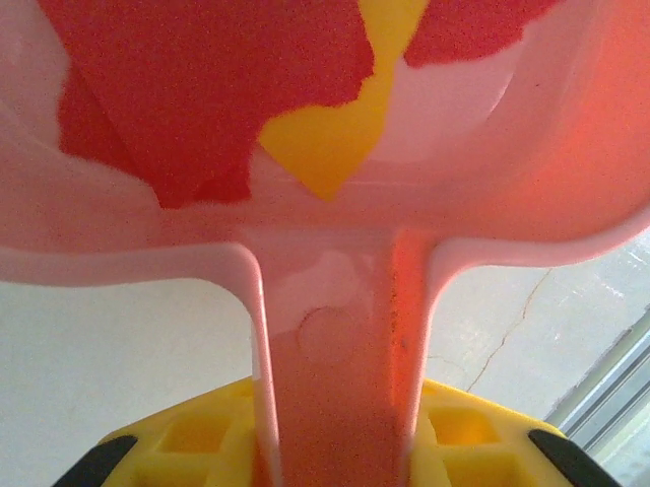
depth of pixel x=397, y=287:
2.4 inches.
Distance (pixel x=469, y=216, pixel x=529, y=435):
1.5 inches.
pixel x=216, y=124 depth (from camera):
3.0 inches.
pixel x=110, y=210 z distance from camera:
2.8 inches.
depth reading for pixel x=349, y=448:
2.6 inches.
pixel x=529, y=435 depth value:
2.5 inches.
